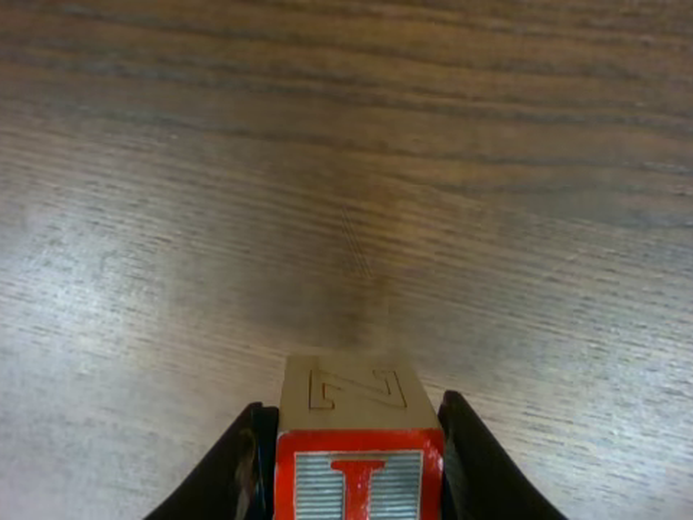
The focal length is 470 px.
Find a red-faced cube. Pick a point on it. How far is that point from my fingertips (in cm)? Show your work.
Where the fingertips would meet: pixel (338, 426), depth ≈ 9.5 cm
Red-faced cube: pixel (360, 428), depth ≈ 7.8 cm
Forward = object depth - fingertip depth = 7.8 - 9.5 = -1.7 cm
Right of the fingertips ≈ 0.4 cm
Down from the fingertips ≈ -0.6 cm
Distance = sqrt(forward^2 + right^2 + down^2) = sqrt((-1.7)^2 + 0.4^2 + (-0.6)^2) = 1.8 cm
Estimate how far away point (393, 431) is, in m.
0.078
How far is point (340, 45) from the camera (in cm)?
9.9
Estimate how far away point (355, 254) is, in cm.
11.9
